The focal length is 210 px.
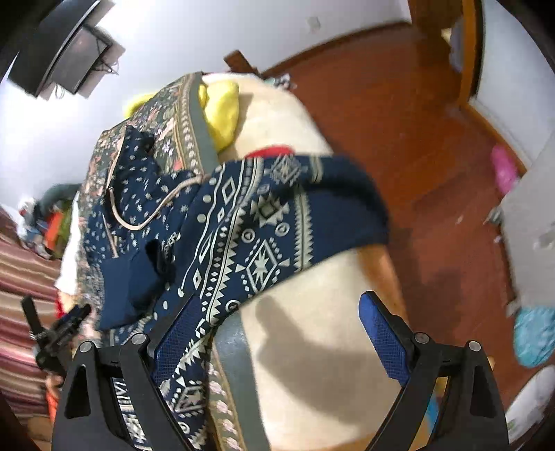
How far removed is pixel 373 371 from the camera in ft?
0.374

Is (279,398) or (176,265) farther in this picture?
(176,265)

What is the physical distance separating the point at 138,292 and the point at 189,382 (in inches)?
3.96

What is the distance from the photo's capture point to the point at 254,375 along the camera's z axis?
131 millimetres

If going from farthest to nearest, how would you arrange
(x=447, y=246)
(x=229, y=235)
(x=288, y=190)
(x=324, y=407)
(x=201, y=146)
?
1. (x=447, y=246)
2. (x=201, y=146)
3. (x=288, y=190)
4. (x=229, y=235)
5. (x=324, y=407)

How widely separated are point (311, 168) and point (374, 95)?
3.211ft

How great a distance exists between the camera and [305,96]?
3.302 ft

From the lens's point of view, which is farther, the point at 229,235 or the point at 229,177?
the point at 229,177

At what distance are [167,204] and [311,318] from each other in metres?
0.205

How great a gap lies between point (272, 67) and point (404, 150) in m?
1.085

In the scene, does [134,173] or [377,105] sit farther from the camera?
[377,105]

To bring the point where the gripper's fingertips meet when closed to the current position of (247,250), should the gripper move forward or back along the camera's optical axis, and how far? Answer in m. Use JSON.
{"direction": "forward", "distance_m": 0.047}

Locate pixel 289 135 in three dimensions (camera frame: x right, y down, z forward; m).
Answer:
(0.016, -0.159, 0.318)

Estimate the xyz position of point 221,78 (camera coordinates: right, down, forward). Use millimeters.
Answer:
(-143, -380, 403)

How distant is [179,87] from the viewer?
42.1 centimetres

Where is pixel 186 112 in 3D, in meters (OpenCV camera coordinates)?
(-0.168, -0.219, 0.312)

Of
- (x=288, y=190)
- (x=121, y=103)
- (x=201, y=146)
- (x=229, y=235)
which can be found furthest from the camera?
(x=121, y=103)

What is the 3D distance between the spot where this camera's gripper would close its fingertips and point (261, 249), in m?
0.054

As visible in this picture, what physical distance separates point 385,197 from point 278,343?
70.8 cm

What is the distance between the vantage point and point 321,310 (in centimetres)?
14.0

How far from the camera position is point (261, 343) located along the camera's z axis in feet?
0.456

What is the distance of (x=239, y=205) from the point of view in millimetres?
184

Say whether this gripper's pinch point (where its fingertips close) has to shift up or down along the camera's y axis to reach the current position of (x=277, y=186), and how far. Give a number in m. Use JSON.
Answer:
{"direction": "up", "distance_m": 0.080}

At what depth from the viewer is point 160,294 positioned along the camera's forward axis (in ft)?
0.584

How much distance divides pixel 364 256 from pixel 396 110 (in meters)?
0.942

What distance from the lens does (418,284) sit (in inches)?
22.42

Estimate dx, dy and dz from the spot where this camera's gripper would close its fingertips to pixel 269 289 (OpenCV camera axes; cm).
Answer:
(-0.9, 0.5, 2.8)
